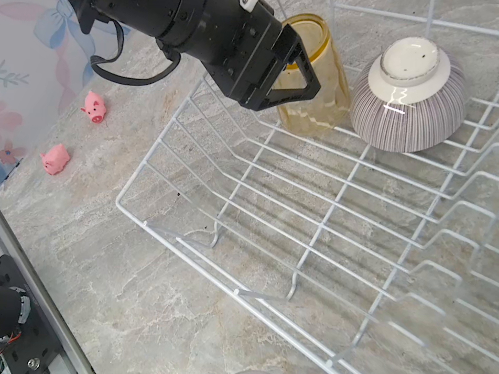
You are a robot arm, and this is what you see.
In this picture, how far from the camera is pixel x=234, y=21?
28.1 centimetres.
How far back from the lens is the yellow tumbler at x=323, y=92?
36.8 centimetres.
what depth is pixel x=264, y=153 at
45.1 centimetres.
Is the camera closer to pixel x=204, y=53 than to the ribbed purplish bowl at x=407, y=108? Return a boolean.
True
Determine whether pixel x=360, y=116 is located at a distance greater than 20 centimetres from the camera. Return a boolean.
True
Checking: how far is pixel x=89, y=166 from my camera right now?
55.4 centimetres.
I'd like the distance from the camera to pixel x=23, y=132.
67.5 centimetres.
